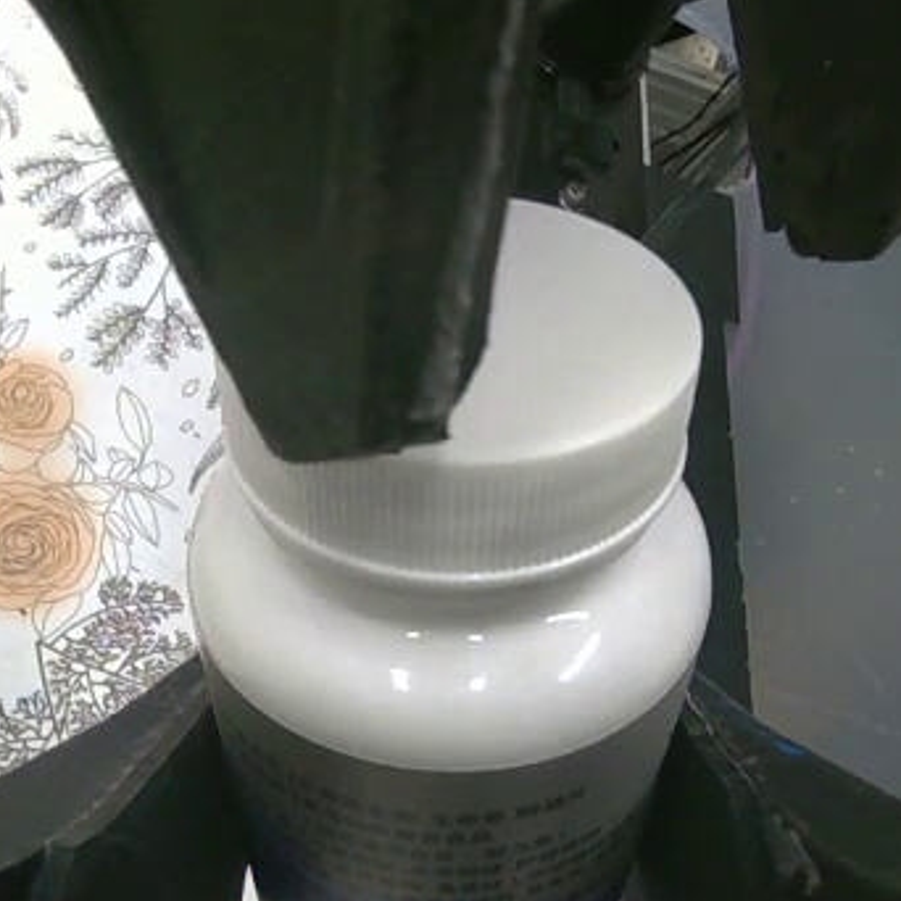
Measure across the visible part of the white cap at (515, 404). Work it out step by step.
Physical size ≈ 3.8 cm
Edges: (289, 542), (690, 298)
Size in the image = sqrt((690 - 289)^2 + (542 - 298)^2) = 469 px
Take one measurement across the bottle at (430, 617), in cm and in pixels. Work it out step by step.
Physical size ≈ 4.6 cm
Edges: (200, 626), (708, 608)
Size in the image = sqrt((708 - 200)^2 + (626 - 608)^2) = 508 px
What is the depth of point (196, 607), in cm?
9.4
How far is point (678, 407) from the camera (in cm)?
7.7
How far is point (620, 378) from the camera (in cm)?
7.7
